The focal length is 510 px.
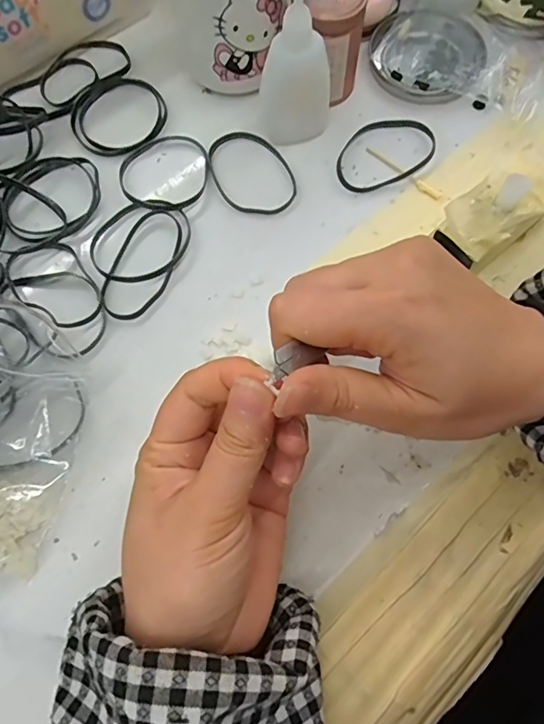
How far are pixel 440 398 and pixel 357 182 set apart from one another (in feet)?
0.643

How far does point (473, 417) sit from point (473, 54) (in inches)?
11.50

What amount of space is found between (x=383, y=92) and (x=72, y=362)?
275 millimetres

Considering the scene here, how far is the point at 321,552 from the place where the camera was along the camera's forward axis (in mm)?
259

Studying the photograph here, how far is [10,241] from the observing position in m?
0.321

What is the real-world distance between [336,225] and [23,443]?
0.221 metres

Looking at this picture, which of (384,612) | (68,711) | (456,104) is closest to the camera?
(68,711)

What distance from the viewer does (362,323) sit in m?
0.181

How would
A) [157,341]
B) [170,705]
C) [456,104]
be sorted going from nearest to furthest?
[170,705] → [157,341] → [456,104]

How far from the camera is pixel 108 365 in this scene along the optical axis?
11.40 inches

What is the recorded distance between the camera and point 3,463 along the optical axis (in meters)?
0.267

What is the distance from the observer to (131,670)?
0.539 ft

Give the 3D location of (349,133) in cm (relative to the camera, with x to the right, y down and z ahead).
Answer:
(5.3, -15.6, 34.6)

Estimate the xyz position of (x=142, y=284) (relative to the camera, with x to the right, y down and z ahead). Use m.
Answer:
(-0.077, -0.046, 0.304)

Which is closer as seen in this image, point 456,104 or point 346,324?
point 346,324

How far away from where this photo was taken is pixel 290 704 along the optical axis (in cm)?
21.1

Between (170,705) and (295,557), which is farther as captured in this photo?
(295,557)

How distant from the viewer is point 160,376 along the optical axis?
290mm

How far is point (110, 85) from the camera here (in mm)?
354

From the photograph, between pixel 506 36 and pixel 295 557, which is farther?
pixel 506 36

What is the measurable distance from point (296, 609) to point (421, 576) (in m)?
0.069

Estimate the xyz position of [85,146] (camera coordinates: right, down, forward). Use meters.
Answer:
(-0.125, -0.145, 0.341)

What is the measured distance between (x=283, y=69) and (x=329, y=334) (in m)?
0.198
